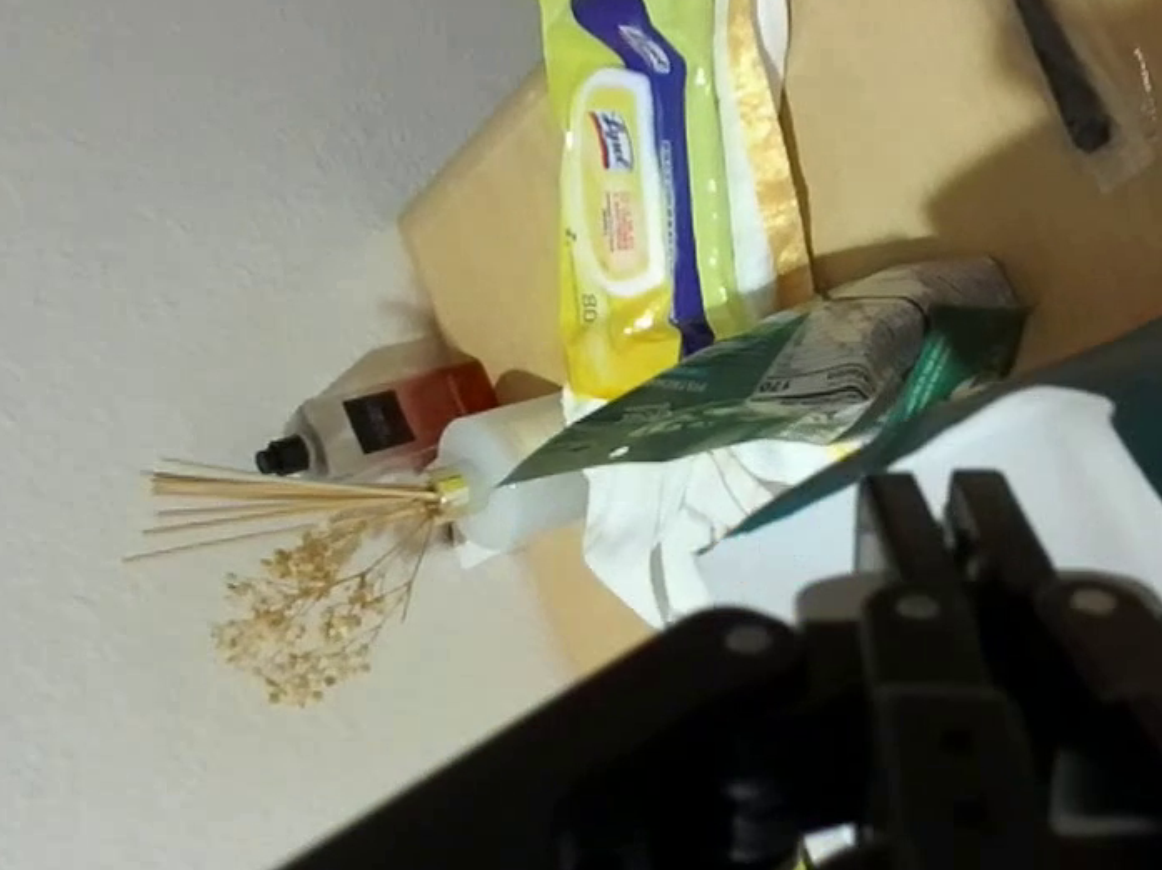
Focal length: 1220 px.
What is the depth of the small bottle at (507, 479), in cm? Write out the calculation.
True span ≈ 7.8 cm
Edge pixels: (485, 411), (528, 541)
Span in pixels = √((528 - 485)² + (541 - 411)²) = 137 px
Distance = focal length · true span / span in pixels = 1220 · 7.8 / 137 = 69.5 cm
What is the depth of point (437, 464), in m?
0.71
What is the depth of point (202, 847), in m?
0.65
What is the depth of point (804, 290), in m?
0.57
